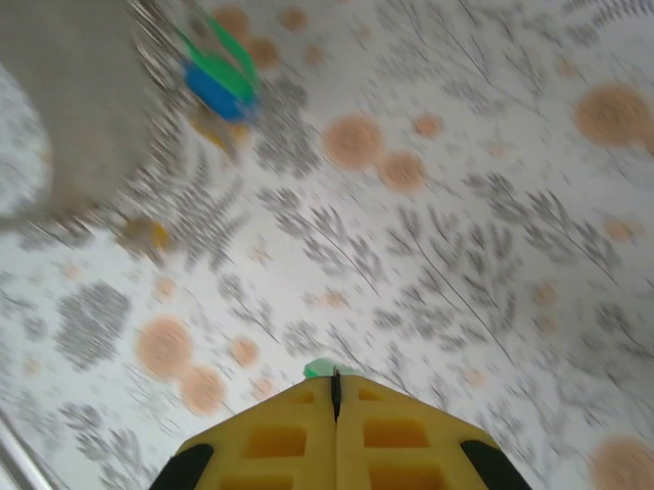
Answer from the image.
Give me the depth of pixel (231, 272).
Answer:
11 inches
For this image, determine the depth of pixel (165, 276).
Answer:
11 inches
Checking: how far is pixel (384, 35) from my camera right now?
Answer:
12 inches
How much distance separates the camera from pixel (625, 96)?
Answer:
10 inches
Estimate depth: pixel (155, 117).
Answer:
12 inches
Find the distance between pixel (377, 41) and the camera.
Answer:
12 inches
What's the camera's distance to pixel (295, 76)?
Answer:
12 inches
